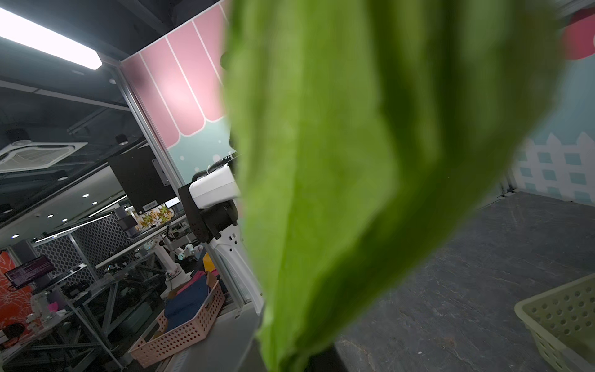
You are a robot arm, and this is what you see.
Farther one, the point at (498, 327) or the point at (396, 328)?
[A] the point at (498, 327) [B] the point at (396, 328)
[B]
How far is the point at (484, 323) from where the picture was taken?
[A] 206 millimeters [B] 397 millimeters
[B]
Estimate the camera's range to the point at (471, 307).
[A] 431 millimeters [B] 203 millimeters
[A]
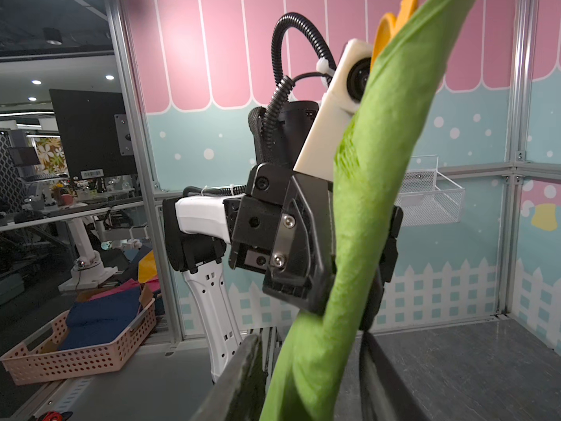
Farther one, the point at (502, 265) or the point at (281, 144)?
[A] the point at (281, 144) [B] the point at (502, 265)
[B]
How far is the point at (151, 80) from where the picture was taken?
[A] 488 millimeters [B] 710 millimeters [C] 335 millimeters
[B]
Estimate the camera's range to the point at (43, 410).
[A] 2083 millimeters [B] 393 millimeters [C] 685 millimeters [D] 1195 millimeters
[C]
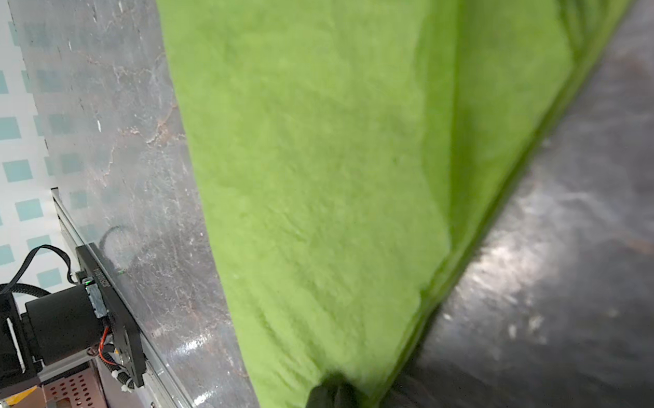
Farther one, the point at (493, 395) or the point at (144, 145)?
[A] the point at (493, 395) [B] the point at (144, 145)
[B]
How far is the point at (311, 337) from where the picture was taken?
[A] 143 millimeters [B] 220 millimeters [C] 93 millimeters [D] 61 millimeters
[C]
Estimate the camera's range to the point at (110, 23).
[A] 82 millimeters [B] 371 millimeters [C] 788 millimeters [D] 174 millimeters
[D]
